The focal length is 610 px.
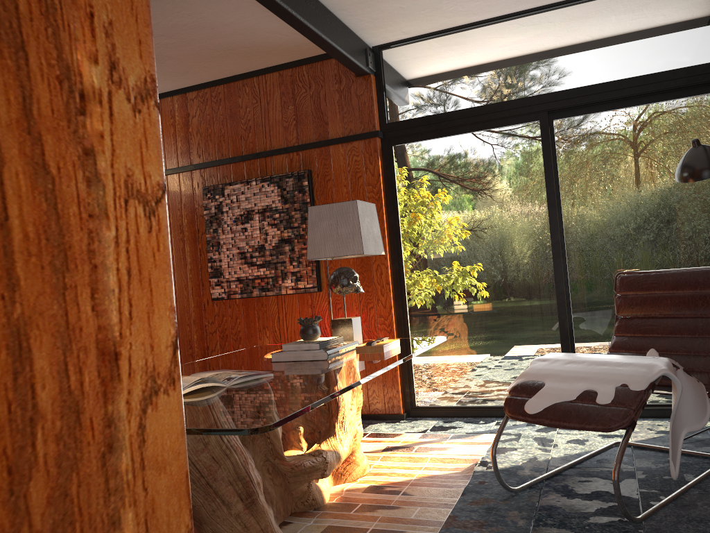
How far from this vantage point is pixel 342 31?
3798 mm

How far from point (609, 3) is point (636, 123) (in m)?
0.74

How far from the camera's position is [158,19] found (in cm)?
357

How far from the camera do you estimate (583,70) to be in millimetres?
3782

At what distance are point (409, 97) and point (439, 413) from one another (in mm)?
2150

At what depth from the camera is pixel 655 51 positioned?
3.63 m

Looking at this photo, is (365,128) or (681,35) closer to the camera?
(681,35)

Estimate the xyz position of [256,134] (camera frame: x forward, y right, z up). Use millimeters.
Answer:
(4566, -734, 981)

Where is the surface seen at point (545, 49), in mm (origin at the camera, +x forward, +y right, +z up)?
(3866, 1197, 1362)

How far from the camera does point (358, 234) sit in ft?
9.99

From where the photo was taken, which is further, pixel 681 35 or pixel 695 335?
pixel 681 35

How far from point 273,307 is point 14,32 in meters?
4.24

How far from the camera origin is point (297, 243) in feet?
14.4

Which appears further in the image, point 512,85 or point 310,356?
point 512,85

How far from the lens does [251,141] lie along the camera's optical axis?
180 inches

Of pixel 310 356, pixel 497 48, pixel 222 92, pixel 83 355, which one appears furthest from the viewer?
pixel 222 92

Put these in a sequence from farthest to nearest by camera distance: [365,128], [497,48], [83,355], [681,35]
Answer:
1. [365,128]
2. [497,48]
3. [681,35]
4. [83,355]

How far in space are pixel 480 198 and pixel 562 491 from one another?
200 cm

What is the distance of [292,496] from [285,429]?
0.38 meters

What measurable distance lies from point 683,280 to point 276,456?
2176 mm

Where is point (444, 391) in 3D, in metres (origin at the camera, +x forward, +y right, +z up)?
(4.14, 0.60, -0.84)

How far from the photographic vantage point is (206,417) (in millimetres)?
1657

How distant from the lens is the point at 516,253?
3.95 meters
